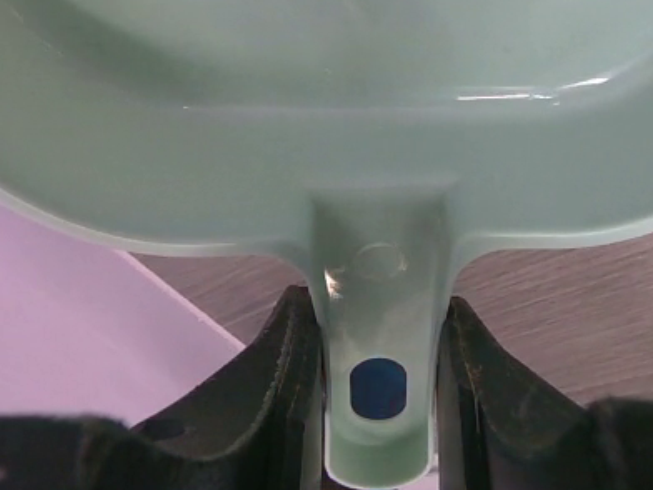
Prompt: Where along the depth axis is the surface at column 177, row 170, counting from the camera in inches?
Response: About 4.7 in.

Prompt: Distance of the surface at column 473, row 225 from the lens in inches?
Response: About 4.3 in.

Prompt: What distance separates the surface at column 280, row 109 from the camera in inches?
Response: About 5.0 in.

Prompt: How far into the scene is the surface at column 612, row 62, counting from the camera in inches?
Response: About 4.6 in.

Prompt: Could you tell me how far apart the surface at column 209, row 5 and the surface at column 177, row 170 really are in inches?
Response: About 1.2 in.

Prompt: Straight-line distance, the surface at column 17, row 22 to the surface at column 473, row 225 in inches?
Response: About 3.3 in.

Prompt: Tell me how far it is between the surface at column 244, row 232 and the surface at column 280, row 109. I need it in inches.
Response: About 1.2 in.

